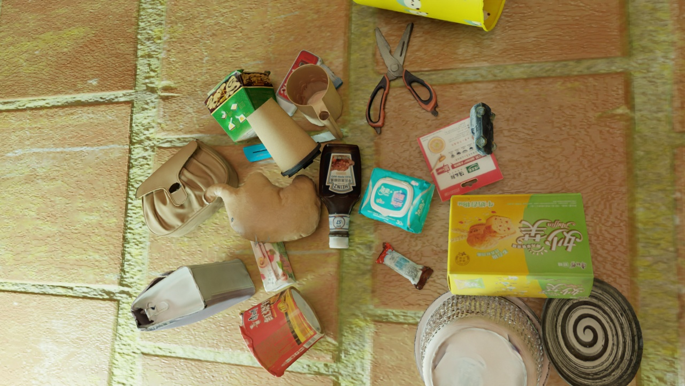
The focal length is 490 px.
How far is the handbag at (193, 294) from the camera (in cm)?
91.0
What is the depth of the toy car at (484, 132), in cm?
83.0
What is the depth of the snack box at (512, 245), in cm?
78.9
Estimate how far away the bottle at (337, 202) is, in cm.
92.4
